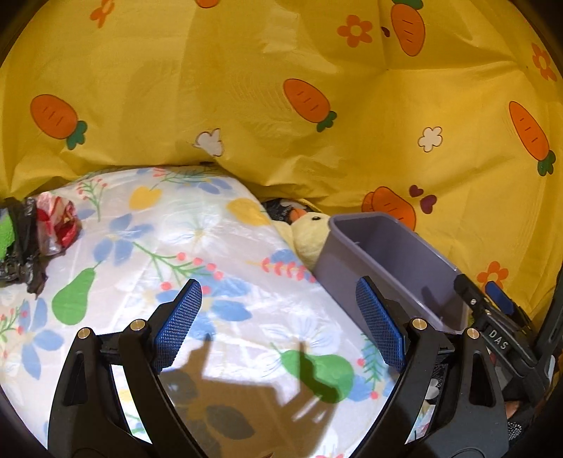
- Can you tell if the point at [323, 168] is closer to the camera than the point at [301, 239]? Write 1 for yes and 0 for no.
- 0
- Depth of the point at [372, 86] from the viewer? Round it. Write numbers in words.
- forty-three centimetres
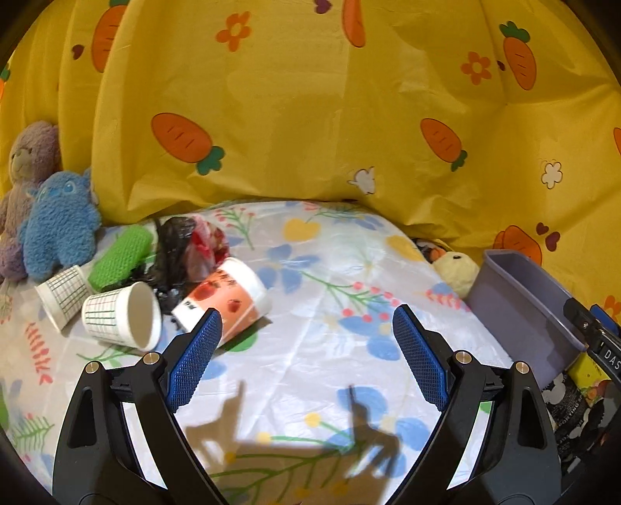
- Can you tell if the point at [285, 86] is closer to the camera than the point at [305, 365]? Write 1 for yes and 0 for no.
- 0
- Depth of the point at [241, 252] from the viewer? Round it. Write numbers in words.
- thirty-five centimetres
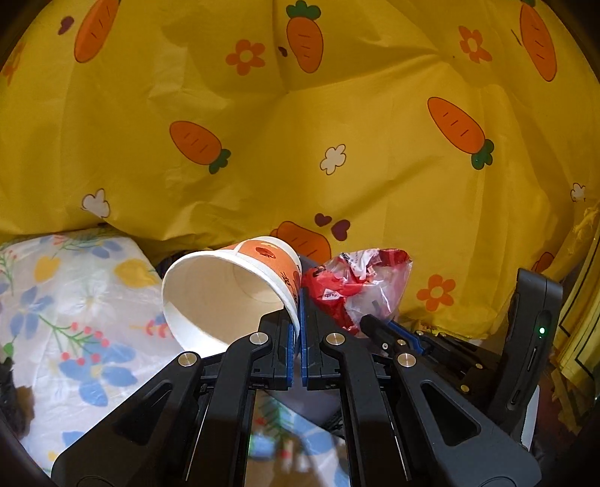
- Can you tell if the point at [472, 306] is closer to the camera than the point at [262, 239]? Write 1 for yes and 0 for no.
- 0
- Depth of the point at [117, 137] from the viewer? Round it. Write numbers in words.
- twenty-eight centimetres
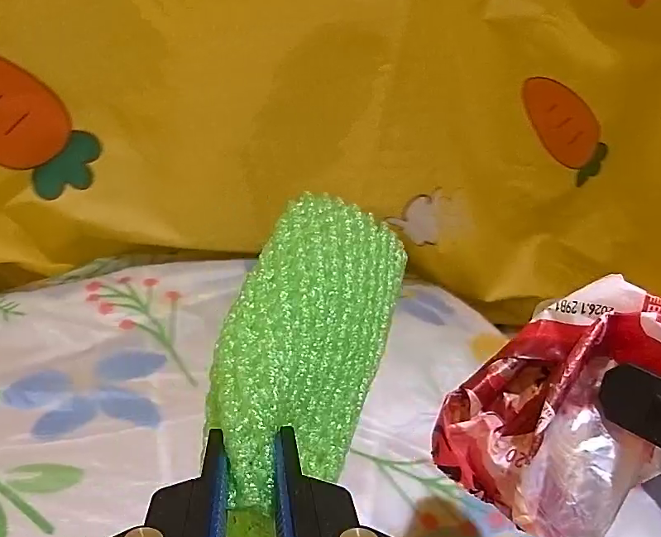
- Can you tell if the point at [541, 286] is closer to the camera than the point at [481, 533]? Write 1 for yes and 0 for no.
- 0
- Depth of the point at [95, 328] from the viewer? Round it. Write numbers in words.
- thirty-three centimetres
